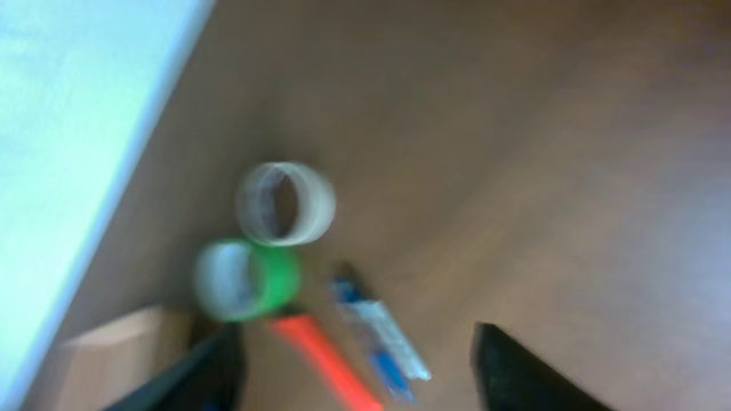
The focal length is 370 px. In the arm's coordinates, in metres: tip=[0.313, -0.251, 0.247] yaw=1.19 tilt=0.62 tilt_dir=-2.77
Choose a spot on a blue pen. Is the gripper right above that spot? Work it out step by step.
Blue pen: pixel (348, 296)
Spot straight below the gripper: (491, 247)
Error right in the image ~ -0.141 m
Error up in the image ~ -0.059 m
Image right, in the arm's axes = (cos(yaw), sin(yaw)) = (cos(1.19), sin(1.19)) = (0.372, 0.928)
Image up, in the arm's axes = (-sin(yaw), cos(yaw)) = (-0.928, 0.372)
Move = error right * image right + error up * image up = -0.141 * (0.372, 0.928) + (-0.059) * (-0.928, 0.372) = (0.002, -0.153) m
New position = tip + move = (0.313, -0.251) + (0.002, -0.153) = (0.315, -0.404) m
Distance to move = sqrt(0.002**2 + (-0.153)**2) = 0.153 m
Lined up (within 0.02 m)? 0.153 >= 0.02, so no
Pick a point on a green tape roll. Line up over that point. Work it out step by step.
Green tape roll: pixel (247, 272)
Spot straight below the gripper: (491, 247)
Error right in the image ~ -0.283 m
Error up in the image ~ -0.046 m
Image right, in the arm's axes = (cos(yaw), sin(yaw)) = (cos(1.19), sin(1.19)) = (0.372, 0.928)
Image up, in the arm's axes = (-sin(yaw), cos(yaw)) = (-0.928, 0.372)
Move = error right * image right + error up * image up = -0.283 * (0.372, 0.928) + (-0.046) * (-0.928, 0.372) = (-0.063, -0.280) m
New position = tip + move = (0.313, -0.251) + (-0.063, -0.280) = (0.250, -0.531) m
Distance to move = sqrt((-0.063)**2 + (-0.280)**2) = 0.287 m
Already lined up (within 0.02 m)? 0.287 >= 0.02, so no
